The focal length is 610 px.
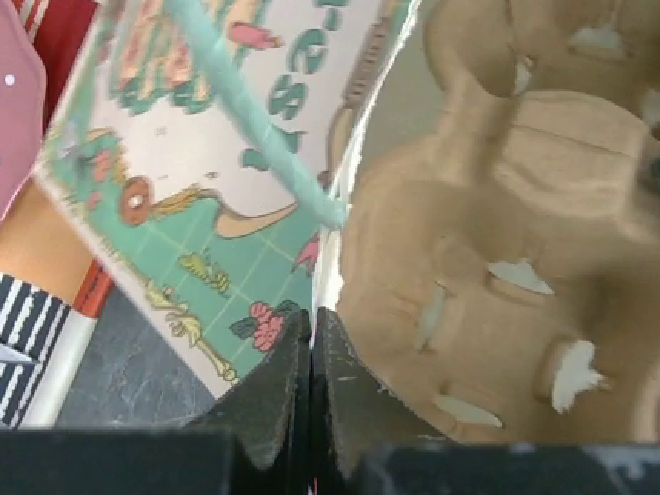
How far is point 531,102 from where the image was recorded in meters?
0.161

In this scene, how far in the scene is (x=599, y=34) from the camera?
0.637 ft

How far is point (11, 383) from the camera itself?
0.390m

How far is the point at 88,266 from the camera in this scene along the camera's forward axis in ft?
1.256

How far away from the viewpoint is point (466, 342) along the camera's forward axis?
18.3cm

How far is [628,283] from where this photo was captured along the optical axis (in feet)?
0.532

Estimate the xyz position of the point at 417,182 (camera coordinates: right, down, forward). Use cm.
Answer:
(2.4, -1.8, 16.9)

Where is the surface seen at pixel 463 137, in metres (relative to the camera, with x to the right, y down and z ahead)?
(0.036, -0.030, 0.165)

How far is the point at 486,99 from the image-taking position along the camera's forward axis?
0.167 m

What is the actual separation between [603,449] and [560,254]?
14.3 cm

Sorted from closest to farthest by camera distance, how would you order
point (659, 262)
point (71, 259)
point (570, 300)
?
point (659, 262), point (570, 300), point (71, 259)

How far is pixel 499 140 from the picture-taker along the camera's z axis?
16.0 cm

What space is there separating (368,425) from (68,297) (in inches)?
13.78

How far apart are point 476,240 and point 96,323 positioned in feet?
0.937

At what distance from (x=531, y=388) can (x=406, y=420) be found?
0.107m

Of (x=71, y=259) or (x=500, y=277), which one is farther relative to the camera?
(x=71, y=259)

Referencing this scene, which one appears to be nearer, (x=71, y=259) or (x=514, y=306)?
(x=514, y=306)

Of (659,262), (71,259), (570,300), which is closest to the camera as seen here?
(659,262)

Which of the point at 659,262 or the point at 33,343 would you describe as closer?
the point at 659,262

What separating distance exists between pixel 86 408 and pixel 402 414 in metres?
0.363

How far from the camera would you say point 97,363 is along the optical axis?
0.392m

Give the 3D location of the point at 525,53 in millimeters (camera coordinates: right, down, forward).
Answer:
(64, -64, 197)
